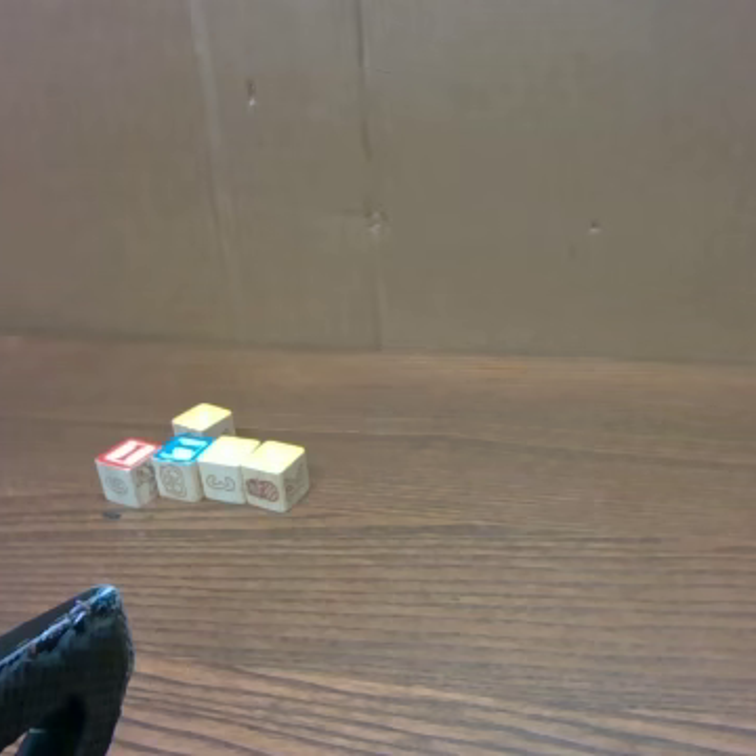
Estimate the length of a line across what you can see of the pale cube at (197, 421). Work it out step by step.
Physical size ≈ 4.0 cm
Edge pixels: (173, 421), (232, 421)
Size in pixels = 232 - 173 = 59 px
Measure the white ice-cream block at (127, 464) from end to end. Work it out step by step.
Physical size ≈ 4.2 cm
Edge pixels: (127, 439), (127, 505)
Size in pixels = 505 - 439 = 66 px
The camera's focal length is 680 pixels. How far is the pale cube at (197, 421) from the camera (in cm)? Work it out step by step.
Depth = focal length · physical size / size in pixels = 680 · 4.0 / 59 = 46.1 cm
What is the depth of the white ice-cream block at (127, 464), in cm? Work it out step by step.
Depth = focal length · physical size / size in pixels = 680 · 4.2 / 66 = 43.3 cm
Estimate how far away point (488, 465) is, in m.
0.47
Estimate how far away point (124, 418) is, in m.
0.54
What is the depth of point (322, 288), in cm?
64.0
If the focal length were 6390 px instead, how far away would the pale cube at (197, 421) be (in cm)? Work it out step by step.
Depth = focal length · physical size / size in pixels = 6390 · 4.0 / 59 = 433.2 cm
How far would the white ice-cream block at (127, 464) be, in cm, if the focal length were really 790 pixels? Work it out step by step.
Depth = focal length · physical size / size in pixels = 790 · 4.2 / 66 = 50.3 cm
